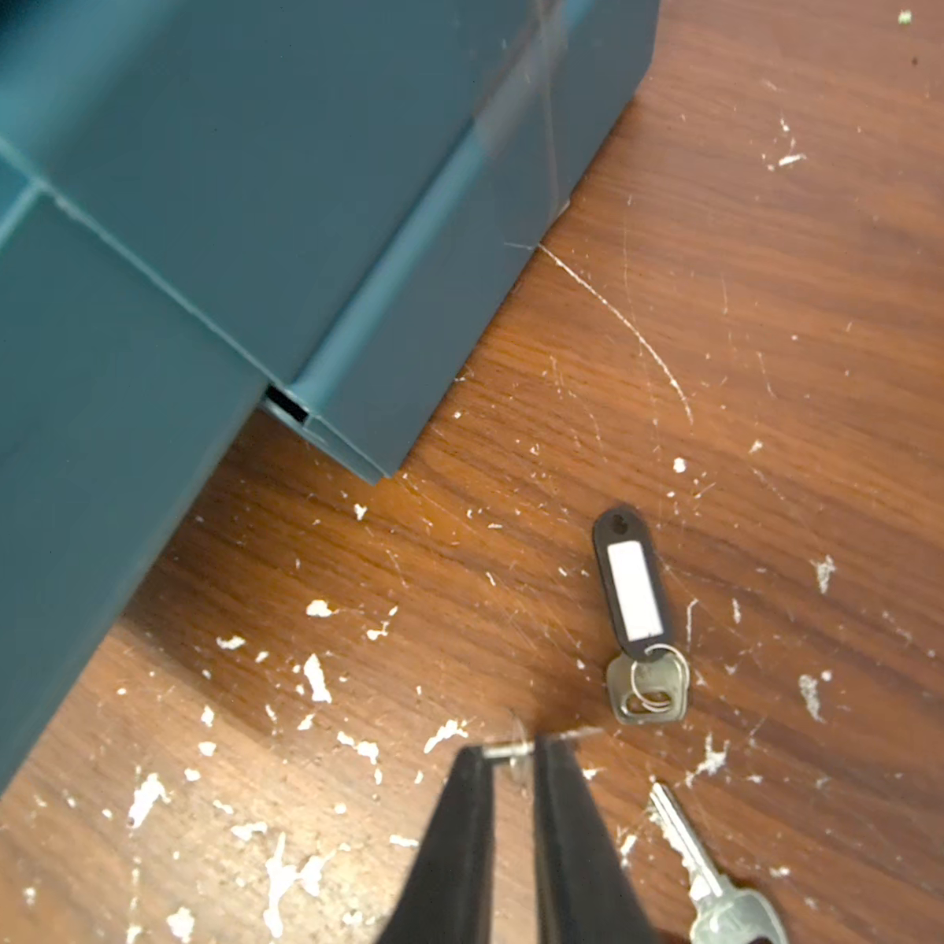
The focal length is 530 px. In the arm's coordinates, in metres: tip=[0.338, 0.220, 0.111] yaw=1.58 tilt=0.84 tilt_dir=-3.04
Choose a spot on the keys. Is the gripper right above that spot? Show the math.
Keys: pixel (636, 587)
Where the gripper would land: (514, 739)
Gap right in the picture ≈ 0.043 m
Gap up in the picture ≈ 0.047 m
Picture right, in the arm's axes = (cos(yaw), sin(yaw)) = (cos(1.58), sin(1.58)) = (-0.009, 1.000)
Picture up, in the arm's axes = (-sin(yaw), cos(yaw)) = (-1.000, -0.009)
Move = gap right × picture right + gap up × picture up = 0.043 × (-0.009, 1.000) + 0.047 × (-1.000, -0.009) = (-0.047, 0.043) m
New position = tip + move = (0.338, 0.220) + (-0.047, 0.043) = (0.291, 0.263) m
Distance to move = √((-0.047)² + 0.043²) = 0.064 m
Lined up (within 0.02 m)? 0.064 ≥ 0.02, so no
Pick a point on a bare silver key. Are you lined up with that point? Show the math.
Bare silver key: pixel (716, 888)
Where the gripper would land: (514, 739)
Gap right in the picture ≈ 0.061 m
Gap up in the picture ≈ -0.038 m
Picture right, in the arm's axes = (cos(yaw), sin(yaw)) = (cos(1.58), sin(1.58)) = (-0.009, 1.000)
Picture up, in the arm's axes = (-sin(yaw), cos(yaw)) = (-1.000, -0.009)
Move = gap right × picture right + gap up × picture up = 0.061 × (-0.009, 1.000) + (-0.038) × (-1.000, -0.009) = (0.037, 0.061) m
New position = tip + move = (0.338, 0.220) + (0.037, 0.061) = (0.375, 0.281) m
Distance to move = √(0.037² + 0.061²) = 0.071 m
Lined up (within 0.02 m)? 0.071 ≥ 0.02, so no
